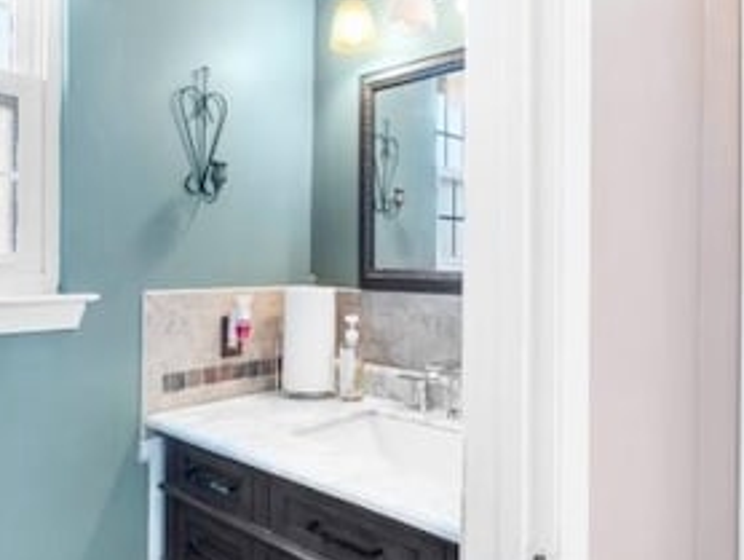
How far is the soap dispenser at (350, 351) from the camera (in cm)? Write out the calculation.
Edges: (349, 314), (349, 400)
True size ≈ 24.9 cm
Size in pixels = 400 - 314 = 86 px
Focal length ≈ 680 px
Depth = focal length × true size / size in pixels = 680 × 24.9 / 86 = 196.9 cm
